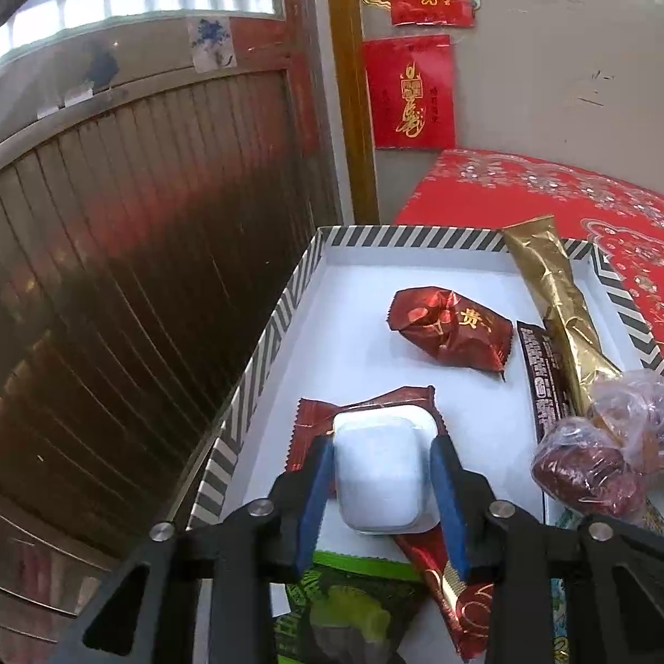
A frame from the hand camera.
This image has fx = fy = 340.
**Going by the photo, to move the long gold packet at (559, 301) to where the green packet at (351, 619) is, would you go right or left?**
left

**Using the wrist camera's axes, express the position of the green packet at (351, 619) relative to the white jelly cup at (381, 471) as left/right, up/down and forward/back distances. Measure in centimeters. Use signs: + is right and up and forward.**
(-1.0, -4.7, -2.6)

**camera frame: the location of the white jelly cup at (381, 471) relative to the striped-rim white box at (269, 351), as left/right, up/down, forward/back distances? Measure in centimeters. Positive means right and up and forward.**
(+5.9, -4.4, -6.0)

**From the camera's point of view, does the long gold packet at (559, 301) need to move closer or farther to get to the green packet at (351, 619)?**
closer

**Looking at the white jelly cup, would the dark bar have to come closer to the camera or go farther from it to end up there?**
closer

**To reach the dark bar, which way would the white jelly cup need to slide across the image, right or left?**
right

**If the green packet at (351, 619) were pushed to the red foil packet at (449, 329), would it move closer to the viewer or farther from the viewer?**
farther

